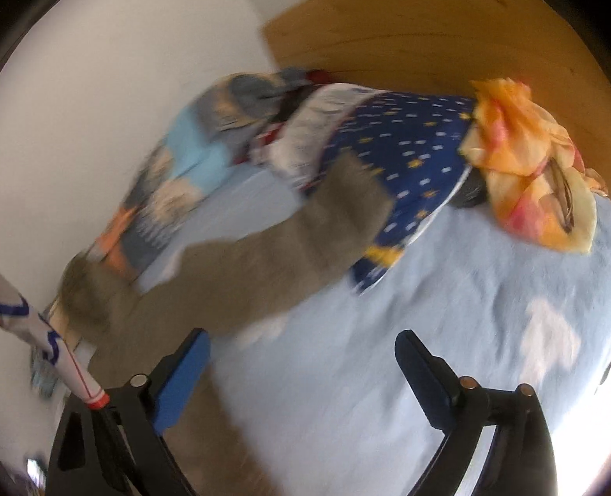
I want the one farther from the camera, point (416, 194) or point (146, 258).
point (146, 258)
For my depth test, please say which of point (357, 253) and point (159, 381) is the farther object.
point (357, 253)
How far from point (284, 150) is point (416, 194)?
around 359 mm
How far away does point (284, 150) sit from the point where this was shot?
around 543 mm
